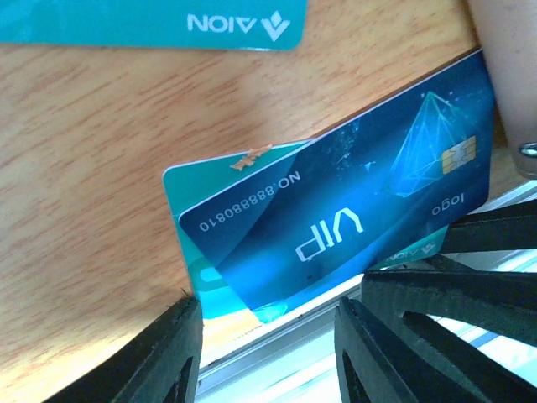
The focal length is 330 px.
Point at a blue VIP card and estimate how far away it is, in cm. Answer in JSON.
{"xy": [317, 217], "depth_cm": 8.9}
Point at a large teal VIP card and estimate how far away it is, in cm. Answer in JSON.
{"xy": [213, 24], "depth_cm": 5.7}
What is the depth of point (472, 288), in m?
0.082
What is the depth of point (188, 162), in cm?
7.0
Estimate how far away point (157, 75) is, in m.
0.059
